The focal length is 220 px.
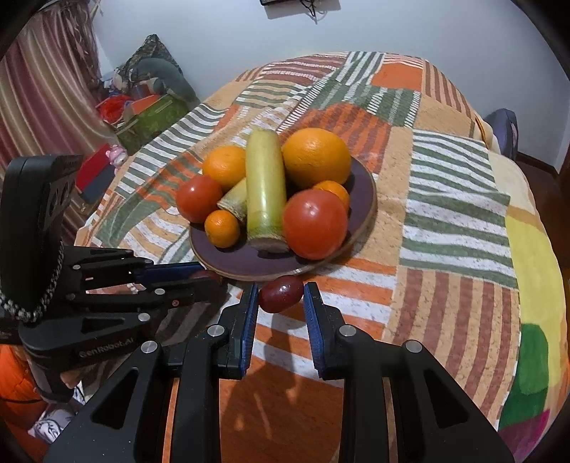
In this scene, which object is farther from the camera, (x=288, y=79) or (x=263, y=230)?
(x=288, y=79)

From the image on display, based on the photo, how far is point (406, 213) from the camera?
175 millimetres

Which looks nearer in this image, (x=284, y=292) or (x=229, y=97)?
(x=284, y=292)

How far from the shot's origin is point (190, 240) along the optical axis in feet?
0.681

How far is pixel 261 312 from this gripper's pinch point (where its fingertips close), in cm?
3.8

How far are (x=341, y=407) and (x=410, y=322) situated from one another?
7.2 centimetres

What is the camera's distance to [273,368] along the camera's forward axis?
0.411 feet

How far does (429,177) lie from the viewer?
0.192 m

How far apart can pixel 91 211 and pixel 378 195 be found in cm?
113.7

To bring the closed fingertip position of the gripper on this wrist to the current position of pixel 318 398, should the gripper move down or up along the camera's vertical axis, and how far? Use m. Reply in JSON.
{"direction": "down", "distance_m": 0.063}

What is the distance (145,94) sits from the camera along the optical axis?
3.565ft

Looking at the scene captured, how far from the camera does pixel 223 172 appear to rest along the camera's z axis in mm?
224

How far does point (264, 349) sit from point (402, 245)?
13.9 cm

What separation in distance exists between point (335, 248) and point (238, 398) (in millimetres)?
119

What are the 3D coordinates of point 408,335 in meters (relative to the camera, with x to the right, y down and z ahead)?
(0.087, 0.067, 0.118)

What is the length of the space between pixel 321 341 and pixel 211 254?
0.145 metres

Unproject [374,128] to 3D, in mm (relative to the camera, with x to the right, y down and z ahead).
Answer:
(142, -160, 276)

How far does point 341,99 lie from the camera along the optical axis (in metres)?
0.349

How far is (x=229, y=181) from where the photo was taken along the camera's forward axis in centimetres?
22.6

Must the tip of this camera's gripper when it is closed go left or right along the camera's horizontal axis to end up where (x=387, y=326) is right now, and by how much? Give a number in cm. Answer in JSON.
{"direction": "right", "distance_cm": 7.0}

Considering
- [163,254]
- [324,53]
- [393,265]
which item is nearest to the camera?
[393,265]

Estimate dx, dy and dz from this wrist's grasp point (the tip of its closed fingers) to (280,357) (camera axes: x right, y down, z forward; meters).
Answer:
(0.000, 0.044, 0.000)

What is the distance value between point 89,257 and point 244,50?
1.465 metres

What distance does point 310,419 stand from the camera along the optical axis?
0.096 meters

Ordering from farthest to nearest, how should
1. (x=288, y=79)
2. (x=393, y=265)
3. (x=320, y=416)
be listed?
(x=288, y=79)
(x=393, y=265)
(x=320, y=416)

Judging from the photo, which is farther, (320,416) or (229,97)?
(229,97)

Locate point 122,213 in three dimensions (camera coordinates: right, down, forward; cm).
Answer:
(-25.0, -3.7, 28.6)
